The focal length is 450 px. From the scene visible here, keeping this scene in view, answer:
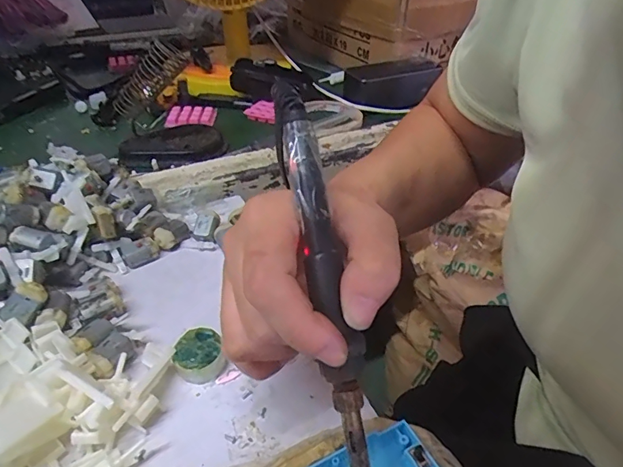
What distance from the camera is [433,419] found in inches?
13.49

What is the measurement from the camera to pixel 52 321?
29.2 centimetres

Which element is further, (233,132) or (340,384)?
(233,132)

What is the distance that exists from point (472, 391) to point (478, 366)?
0.073 ft

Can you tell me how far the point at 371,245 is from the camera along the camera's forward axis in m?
0.19

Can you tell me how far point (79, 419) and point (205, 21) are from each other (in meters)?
0.81

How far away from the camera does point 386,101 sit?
0.60 meters

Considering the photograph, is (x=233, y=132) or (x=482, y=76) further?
(x=233, y=132)

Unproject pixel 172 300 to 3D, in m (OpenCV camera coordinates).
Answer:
(-0.105, 0.051, 0.343)

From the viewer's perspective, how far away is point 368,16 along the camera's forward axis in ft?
2.04

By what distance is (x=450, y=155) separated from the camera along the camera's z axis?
367 millimetres

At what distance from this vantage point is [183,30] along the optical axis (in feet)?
2.87

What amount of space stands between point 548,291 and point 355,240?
0.345 ft

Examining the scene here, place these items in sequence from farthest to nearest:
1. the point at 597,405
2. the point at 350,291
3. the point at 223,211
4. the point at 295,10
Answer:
the point at 295,10
the point at 223,211
the point at 597,405
the point at 350,291

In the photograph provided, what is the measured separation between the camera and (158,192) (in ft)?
1.44

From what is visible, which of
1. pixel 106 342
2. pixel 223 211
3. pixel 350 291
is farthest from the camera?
pixel 223 211

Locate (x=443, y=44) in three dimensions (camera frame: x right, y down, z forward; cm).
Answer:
(19.7, -28.2, 67.9)

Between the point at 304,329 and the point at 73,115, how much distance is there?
59.2 centimetres

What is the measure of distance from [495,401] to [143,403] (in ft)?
0.80

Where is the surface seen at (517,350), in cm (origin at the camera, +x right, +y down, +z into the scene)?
(15.9, 9.1, 34.9)

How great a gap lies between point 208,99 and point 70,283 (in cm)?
35.8

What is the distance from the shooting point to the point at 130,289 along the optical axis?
0.35 metres
